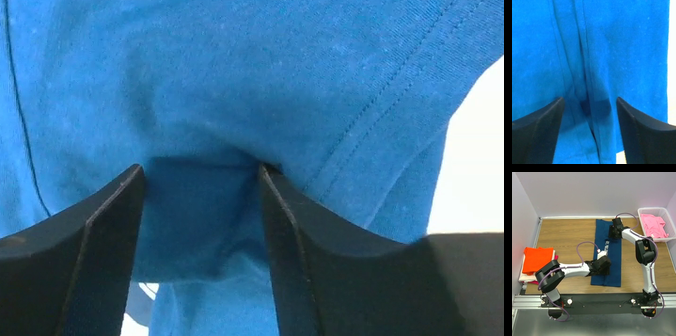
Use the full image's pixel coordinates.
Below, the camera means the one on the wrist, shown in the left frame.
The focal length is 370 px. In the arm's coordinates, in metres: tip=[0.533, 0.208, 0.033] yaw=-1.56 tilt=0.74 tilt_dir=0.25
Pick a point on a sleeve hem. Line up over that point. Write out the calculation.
Sleeve hem: pixel (399, 73)
Where the gripper would land: (198, 171)
Gap right in the picture ≈ 0.071 m
Gap up in the picture ≈ 0.039 m
Picture right, in the arm's axes = (cos(yaw), sin(yaw)) = (cos(-1.56), sin(-1.56)) = (0.011, -1.000)
Picture up, in the arm's axes = (-sin(yaw), cos(yaw)) = (1.000, 0.011)
Move = gap right * picture right + gap up * picture up = 0.071 * (0.011, -1.000) + 0.039 * (1.000, 0.011) = (0.040, -0.071) m
Target = tip + move = (0.533, 0.208) + (0.040, -0.071) = (0.573, 0.137) m
Length of the move = sqrt(0.040^2 + (-0.071)^2) = 0.081 m
Lined up already (within 0.02 m)? 0.081 >= 0.02, so no
